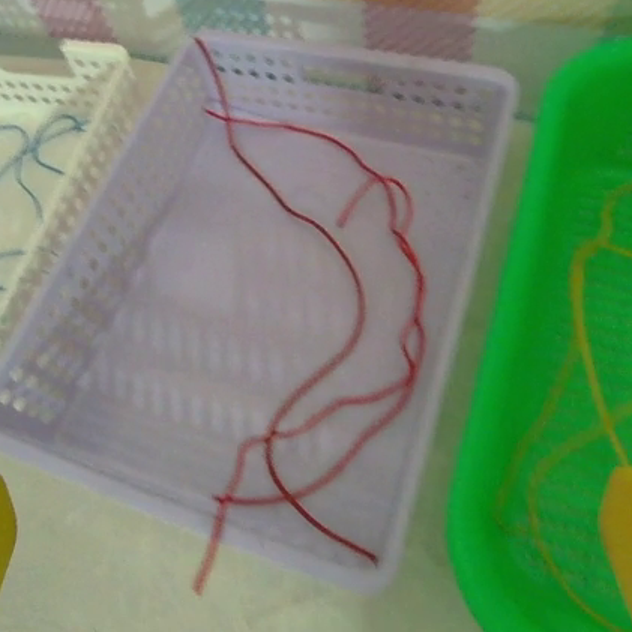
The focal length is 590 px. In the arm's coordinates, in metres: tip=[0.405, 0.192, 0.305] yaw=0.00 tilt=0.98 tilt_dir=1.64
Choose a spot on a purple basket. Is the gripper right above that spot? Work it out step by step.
Purple basket: at (77, 355)
Spot straight below the gripper: (351, 575)
Gap right in the image ≈ -0.186 m
Gap up in the image ≈ 0.143 m
Image right, in the arm's axes = (cos(yaw), sin(yaw)) = (cos(0.00), sin(0.00)) = (1.000, 0.000)
Image up, in the arm's axes = (-sin(yaw), cos(yaw)) = (0.000, 1.000)
Move = gap right · image right + gap up · image up = -0.186 · (1.000, 0.000) + 0.143 · (0.000, 1.000) = (-0.186, 0.143) m
New position = tip + move = (0.405, 0.192) + (-0.186, 0.143) = (0.219, 0.335) m
Length of the move = √((-0.186)² + 0.143²) = 0.235 m
Lined up (within 0.02 m)? 0.235 ≥ 0.02, so no
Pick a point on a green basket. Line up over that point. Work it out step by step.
Green basket: at (500, 368)
Spot straight below the gripper: (351, 575)
Gap right in the image ≈ 0.079 m
Gap up in the image ≈ 0.091 m
Image right, in the arm's axes = (cos(yaw), sin(yaw)) = (cos(0.00), sin(0.00)) = (1.000, 0.000)
Image up, in the arm's axes = (-sin(yaw), cos(yaw)) = (0.000, 1.000)
Move = gap right · image right + gap up · image up = 0.079 · (1.000, 0.000) + 0.091 · (0.000, 1.000) = (0.079, 0.091) m
New position = tip + move = (0.405, 0.192) + (0.079, 0.091) = (0.484, 0.283) m
Length of the move = √(0.079² + 0.091²) = 0.121 m
Lined up before moving (within 0.02 m)? 0.121 ≥ 0.02, so no
